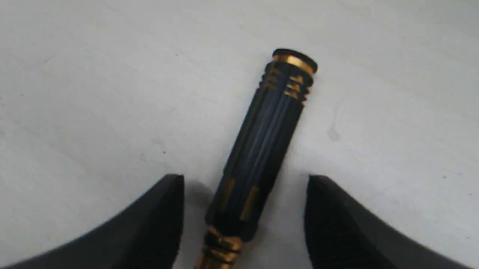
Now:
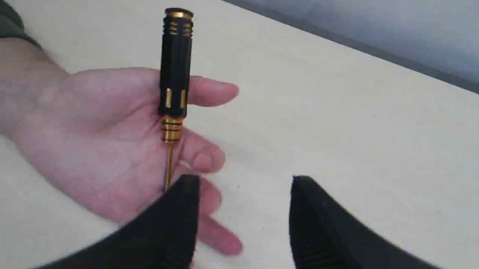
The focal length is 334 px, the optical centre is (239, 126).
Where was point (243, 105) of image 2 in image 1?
out of view
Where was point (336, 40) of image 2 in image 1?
out of view
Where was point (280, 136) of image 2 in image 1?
out of view
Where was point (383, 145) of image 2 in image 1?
out of view
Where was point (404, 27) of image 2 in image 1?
out of view
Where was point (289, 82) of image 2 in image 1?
out of view
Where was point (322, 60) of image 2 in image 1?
out of view
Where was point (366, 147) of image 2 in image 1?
out of view
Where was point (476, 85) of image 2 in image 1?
out of view
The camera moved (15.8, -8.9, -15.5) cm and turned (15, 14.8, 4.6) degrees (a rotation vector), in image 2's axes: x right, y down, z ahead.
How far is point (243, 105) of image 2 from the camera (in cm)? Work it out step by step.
In image 1: out of view, so can't triangulate
Depth ≈ 36.7 cm
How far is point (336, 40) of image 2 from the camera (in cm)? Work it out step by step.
In image 1: out of view, so can't triangulate
Depth ≈ 46.0 cm
